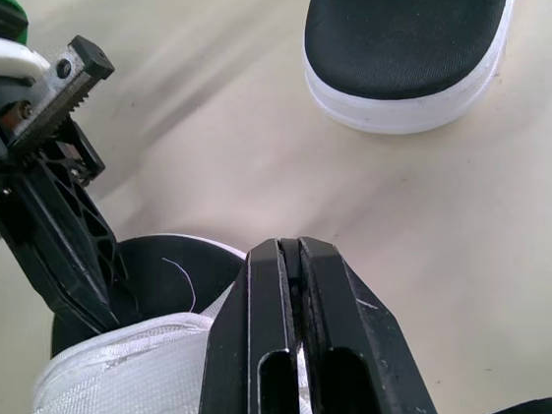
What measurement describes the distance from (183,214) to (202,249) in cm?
3.4

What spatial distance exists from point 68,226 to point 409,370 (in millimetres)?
118

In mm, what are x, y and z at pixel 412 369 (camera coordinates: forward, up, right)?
(61, -26, 22)

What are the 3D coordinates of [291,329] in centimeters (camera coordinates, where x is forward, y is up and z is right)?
(6.4, -2.1, 0.3)

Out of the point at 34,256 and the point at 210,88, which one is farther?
the point at 210,88

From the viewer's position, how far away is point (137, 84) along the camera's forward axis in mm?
211

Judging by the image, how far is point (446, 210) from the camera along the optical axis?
136 mm

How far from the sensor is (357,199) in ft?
0.48

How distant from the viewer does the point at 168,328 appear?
0.12 meters

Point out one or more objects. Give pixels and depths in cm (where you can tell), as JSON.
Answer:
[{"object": "sandal", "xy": [149, 262], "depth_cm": 15.0}, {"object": "thin loose thread", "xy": [194, 294]}, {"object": "beige bench", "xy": [243, 149], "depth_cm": 17.5}]

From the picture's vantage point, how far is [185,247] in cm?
14.9

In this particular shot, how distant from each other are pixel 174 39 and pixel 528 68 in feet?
0.55

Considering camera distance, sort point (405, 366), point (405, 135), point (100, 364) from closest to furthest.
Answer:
point (405, 366)
point (100, 364)
point (405, 135)

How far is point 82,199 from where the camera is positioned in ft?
0.48

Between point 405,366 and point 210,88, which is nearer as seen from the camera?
point 405,366

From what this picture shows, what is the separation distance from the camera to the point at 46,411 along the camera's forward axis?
0.10 m

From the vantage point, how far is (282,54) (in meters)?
0.18
